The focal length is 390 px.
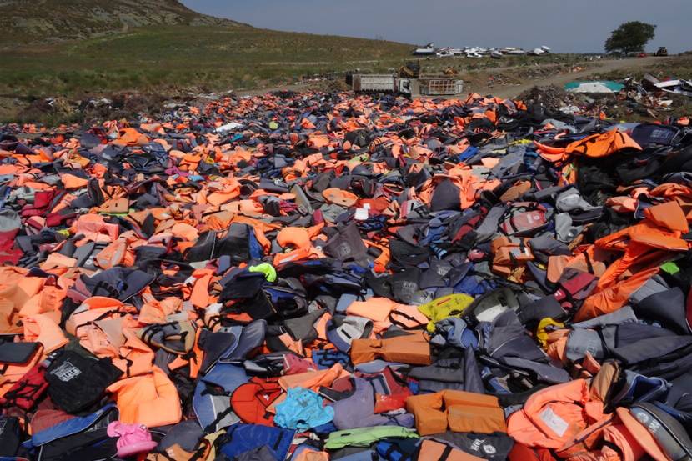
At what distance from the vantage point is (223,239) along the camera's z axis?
20.8 feet

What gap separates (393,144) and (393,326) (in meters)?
7.86

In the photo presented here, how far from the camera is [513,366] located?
378 centimetres

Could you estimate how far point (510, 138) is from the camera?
9.95 meters

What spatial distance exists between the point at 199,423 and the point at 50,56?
58.8 meters

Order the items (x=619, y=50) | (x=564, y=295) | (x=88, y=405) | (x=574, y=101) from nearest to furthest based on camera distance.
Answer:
1. (x=88, y=405)
2. (x=564, y=295)
3. (x=574, y=101)
4. (x=619, y=50)

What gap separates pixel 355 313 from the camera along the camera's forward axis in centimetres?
484

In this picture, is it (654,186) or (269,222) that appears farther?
(269,222)

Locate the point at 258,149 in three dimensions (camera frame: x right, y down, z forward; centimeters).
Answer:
(-288, -265, 1280)

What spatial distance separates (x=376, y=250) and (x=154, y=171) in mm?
7033

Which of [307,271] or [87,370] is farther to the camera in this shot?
[307,271]

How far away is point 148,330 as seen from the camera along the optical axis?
449 cm

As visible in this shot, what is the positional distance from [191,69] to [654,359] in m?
42.4

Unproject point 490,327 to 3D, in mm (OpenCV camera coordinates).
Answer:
(1585, 1060, 4289)

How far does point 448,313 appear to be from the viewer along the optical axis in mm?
4715

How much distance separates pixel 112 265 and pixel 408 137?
32.4 feet

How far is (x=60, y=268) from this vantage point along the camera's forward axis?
20.2ft

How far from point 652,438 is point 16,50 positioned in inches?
2656

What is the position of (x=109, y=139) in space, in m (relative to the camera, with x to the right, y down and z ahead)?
(-7.95, -3.06, 13.16)

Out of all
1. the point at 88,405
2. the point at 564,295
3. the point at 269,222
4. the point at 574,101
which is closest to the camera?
the point at 88,405

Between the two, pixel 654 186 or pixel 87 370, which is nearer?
pixel 87 370

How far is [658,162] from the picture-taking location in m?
5.77

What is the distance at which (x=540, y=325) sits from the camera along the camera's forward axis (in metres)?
4.25
